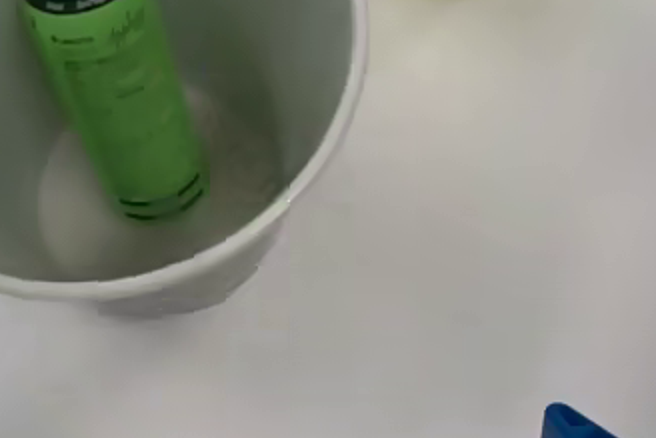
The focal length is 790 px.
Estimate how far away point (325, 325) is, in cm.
48.8
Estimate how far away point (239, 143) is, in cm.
51.1
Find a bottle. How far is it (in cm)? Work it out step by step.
Location: (99, 31)
Edges: (46, 68), (162, 24)
Size in the image = √((162 - 46)² + (68 - 24)²) = 124 px
Physical size ≈ 6.0 cm
Distance from the camera = focal length · physical size / size in the image = 790 · 6.0 / 124 = 38.2 cm
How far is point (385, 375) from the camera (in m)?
0.480
